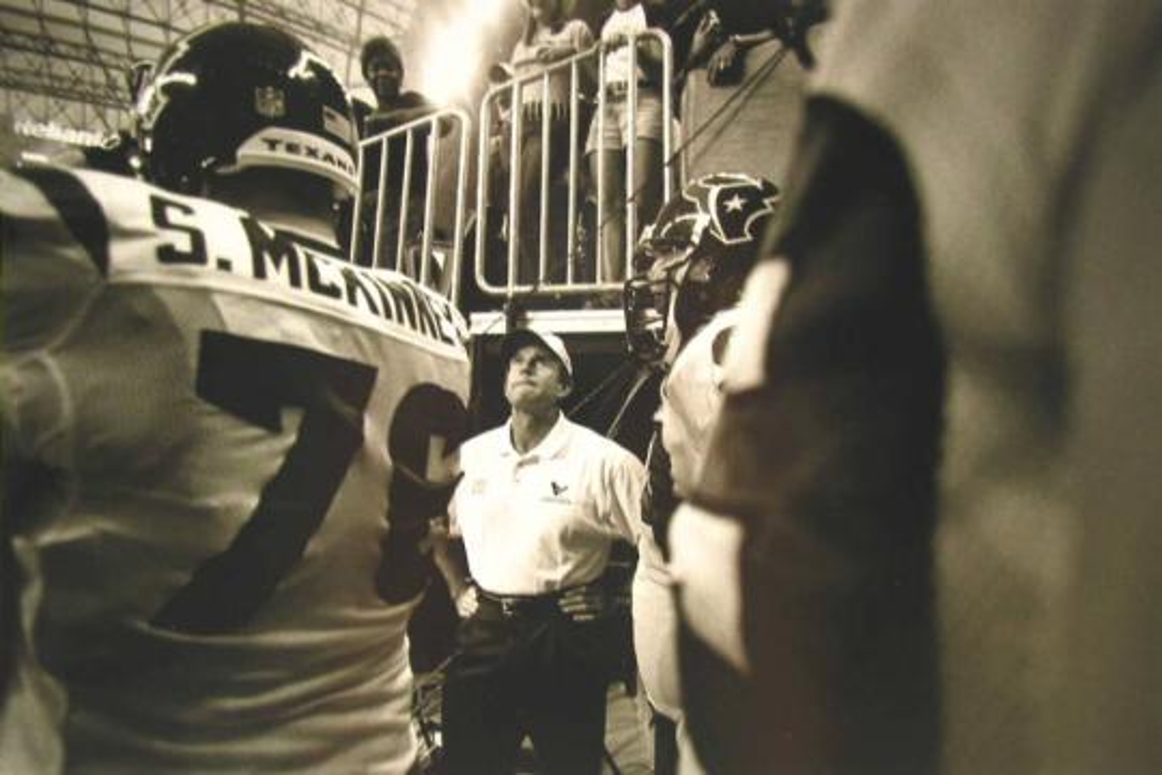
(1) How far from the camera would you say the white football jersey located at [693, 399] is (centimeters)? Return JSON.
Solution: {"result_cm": 174.6}
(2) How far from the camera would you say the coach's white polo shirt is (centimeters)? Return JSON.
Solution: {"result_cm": 260.4}
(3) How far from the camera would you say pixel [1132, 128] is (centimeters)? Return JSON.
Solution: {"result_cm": 75.5}
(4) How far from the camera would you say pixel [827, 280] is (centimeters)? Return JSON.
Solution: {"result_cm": 75.0}
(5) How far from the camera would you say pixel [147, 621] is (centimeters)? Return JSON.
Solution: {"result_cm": 117.5}
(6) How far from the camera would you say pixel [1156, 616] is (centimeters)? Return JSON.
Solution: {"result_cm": 76.9}
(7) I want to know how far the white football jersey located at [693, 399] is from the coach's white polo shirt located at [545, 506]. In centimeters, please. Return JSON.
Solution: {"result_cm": 98.5}
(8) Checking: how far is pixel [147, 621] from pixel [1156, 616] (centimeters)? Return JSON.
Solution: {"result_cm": 120.2}
